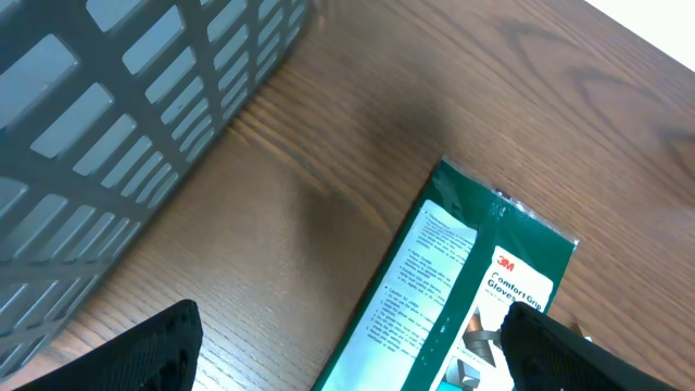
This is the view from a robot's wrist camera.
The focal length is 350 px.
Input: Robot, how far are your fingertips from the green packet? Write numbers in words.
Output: Twenty-two centimetres
